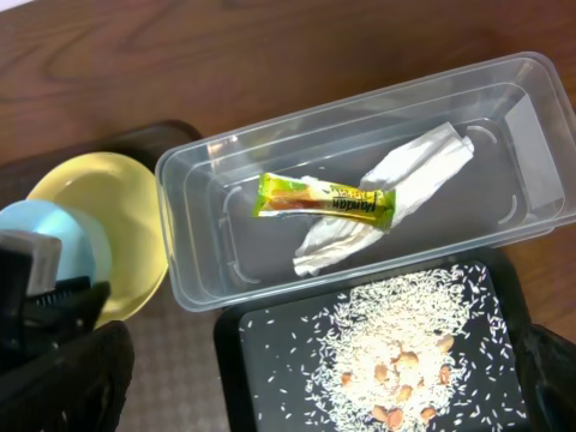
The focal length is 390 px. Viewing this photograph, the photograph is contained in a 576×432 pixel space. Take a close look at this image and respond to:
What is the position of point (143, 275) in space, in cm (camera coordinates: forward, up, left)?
(41.2, -6.1, 14.7)

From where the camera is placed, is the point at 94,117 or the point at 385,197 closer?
the point at 385,197

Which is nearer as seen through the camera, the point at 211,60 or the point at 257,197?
the point at 257,197

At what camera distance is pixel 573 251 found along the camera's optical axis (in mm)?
336

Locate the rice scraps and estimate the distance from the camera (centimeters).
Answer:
(406,348), 35.1 centimeters

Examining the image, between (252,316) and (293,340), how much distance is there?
0.153 ft

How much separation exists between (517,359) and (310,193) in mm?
239

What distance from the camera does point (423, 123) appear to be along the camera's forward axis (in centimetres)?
35.5

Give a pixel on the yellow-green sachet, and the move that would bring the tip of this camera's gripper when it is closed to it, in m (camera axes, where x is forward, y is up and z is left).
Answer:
[323,197], offset (0.269, 0.052, -0.026)

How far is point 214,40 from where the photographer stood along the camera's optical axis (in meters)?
0.452

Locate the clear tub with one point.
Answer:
[563,132]

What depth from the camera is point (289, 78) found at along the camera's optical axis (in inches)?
16.70

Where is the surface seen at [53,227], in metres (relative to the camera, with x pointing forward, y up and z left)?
(0.363, -0.010, 0.208)

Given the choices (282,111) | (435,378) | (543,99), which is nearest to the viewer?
(543,99)

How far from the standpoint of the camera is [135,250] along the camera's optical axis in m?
0.423

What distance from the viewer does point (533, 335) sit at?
0.085 meters

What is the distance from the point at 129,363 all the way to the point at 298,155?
298 millimetres

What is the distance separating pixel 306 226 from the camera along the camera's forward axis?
384 mm

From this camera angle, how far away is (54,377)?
0.073m

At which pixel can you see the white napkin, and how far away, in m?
(420, 168), 0.350 m

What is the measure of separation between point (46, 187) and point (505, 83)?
0.466 metres
